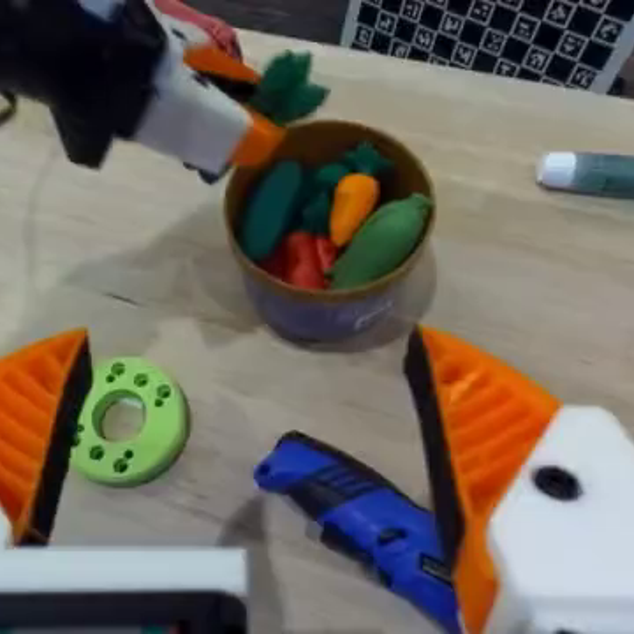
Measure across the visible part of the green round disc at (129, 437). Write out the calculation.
Physical size ~ 8.5 cm
Opposite edges: (115, 485), (151, 365)
Size in pixels = sqrt((151 - 115)**2 + (485 - 365)**2) = 125 px
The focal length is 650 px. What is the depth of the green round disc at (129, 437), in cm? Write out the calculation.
Depth = focal length * physical size / size in pixels = 650 * 8.5 / 125 = 44.2 cm
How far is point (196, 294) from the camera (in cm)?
51.0
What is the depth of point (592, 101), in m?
0.572
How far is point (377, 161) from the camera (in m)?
0.447
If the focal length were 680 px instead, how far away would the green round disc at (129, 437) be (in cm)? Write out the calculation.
Depth = focal length * physical size / size in pixels = 680 * 8.5 / 125 = 46.2 cm
